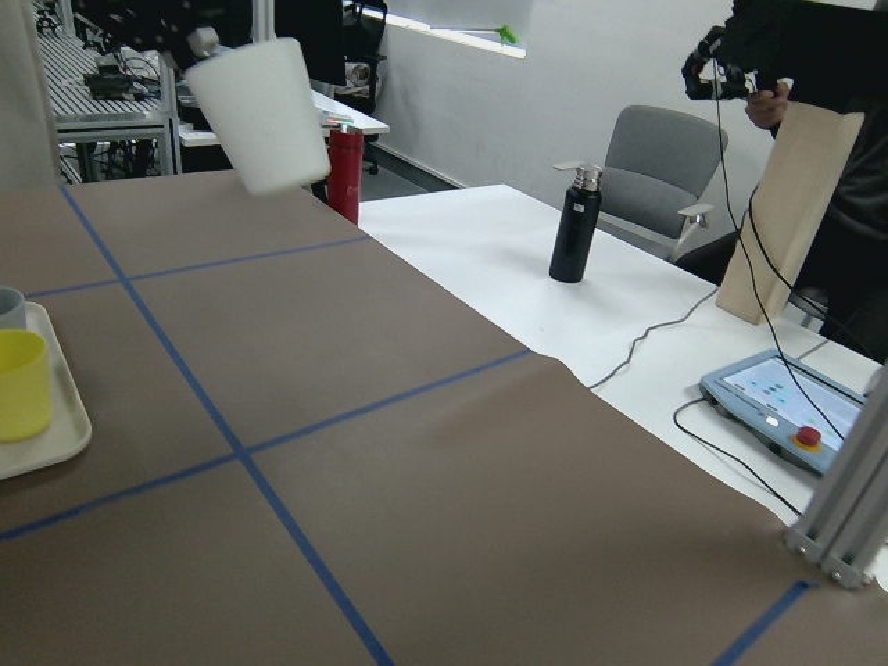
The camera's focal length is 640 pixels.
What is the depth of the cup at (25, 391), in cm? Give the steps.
Physical size ≈ 10.0 cm
Endpoints: (25, 330), (25, 437)
Apparent size = 437 - 330 = 107 px
Distance from the camera = focal length × physical size / apparent size = 640 × 10.0 / 107 = 59.8 cm
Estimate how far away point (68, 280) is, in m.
0.864
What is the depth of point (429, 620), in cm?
49.3
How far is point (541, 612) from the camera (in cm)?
51.1
